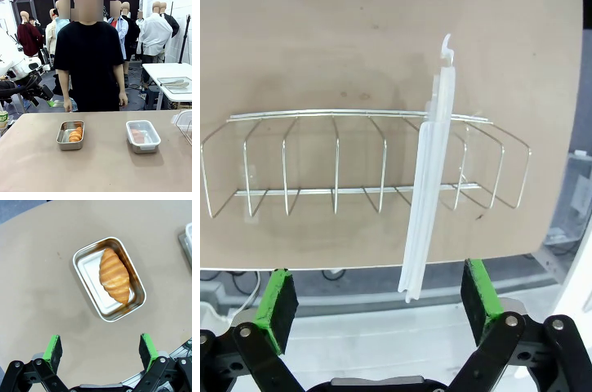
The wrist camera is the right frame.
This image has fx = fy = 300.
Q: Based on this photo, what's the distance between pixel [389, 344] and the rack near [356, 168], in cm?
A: Close to 128.7 centimeters.
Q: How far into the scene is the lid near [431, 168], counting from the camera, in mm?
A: Around 178 millimeters.
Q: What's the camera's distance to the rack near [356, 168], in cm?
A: Looks like 34.0 centimeters.
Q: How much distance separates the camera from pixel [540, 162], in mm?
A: I'd say 399 millimeters.
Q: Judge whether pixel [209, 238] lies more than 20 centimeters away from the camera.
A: yes
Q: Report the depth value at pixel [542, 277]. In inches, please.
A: It's 72.1 inches away.
